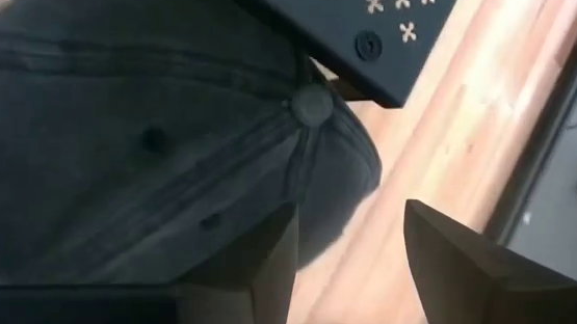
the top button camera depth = 137 mm
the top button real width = 16 mm
